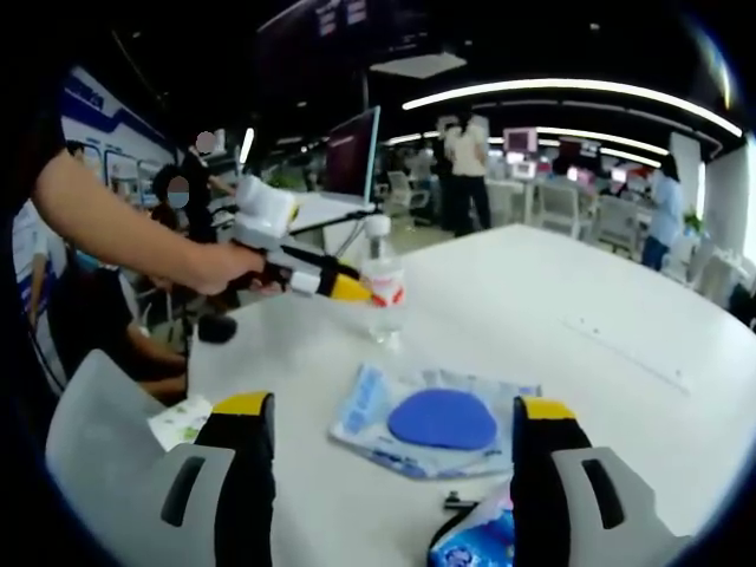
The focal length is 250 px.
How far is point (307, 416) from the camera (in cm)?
24.7
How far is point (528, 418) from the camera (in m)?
0.08
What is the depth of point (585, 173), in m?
2.13
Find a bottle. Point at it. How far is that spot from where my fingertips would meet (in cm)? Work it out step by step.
Where the fingertips would meet: at (409, 389), depth ≈ 12.8 cm
Bottle: at (382, 268), depth ≈ 29.9 cm
Forward = object depth − fingertip depth = 29.9 − 12.8 = 17.1 cm
Right of the fingertips ≈ -1.9 cm
Down from the fingertips ≈ -7.7 cm
Distance = √(forward² + right² + down²) = √(17.1² + (-1.9)² + (-7.7)²) = 18.8 cm
